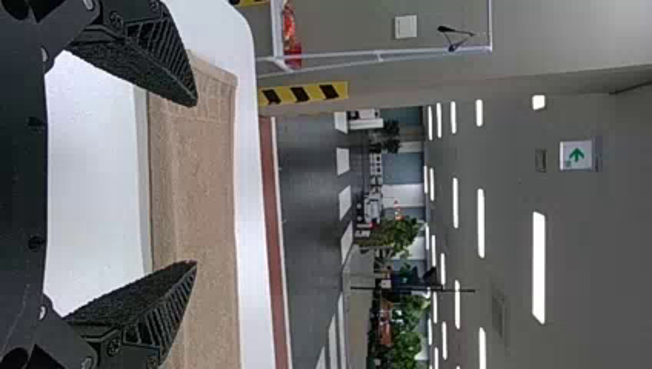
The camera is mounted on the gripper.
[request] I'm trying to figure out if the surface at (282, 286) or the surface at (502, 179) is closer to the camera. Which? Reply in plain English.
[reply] the surface at (282, 286)
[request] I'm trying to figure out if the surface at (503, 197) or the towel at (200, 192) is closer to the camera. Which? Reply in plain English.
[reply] the towel at (200, 192)
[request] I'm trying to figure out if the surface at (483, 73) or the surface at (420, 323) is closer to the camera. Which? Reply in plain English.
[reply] the surface at (483, 73)
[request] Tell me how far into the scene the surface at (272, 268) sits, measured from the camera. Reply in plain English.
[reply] The depth is 2.89 m.
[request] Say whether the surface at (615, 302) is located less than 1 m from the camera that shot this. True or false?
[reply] False
